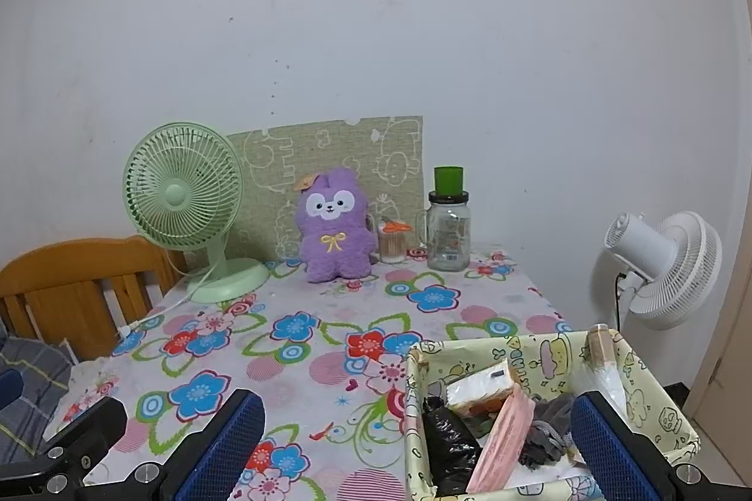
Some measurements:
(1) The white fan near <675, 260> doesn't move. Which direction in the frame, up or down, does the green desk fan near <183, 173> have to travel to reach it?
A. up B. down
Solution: B. down
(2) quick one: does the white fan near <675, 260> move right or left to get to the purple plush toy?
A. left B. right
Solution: A. left
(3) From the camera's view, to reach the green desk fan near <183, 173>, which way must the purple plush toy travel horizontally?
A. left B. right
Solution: A. left
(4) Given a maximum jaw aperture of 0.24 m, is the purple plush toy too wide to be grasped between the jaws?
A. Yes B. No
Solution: B. No
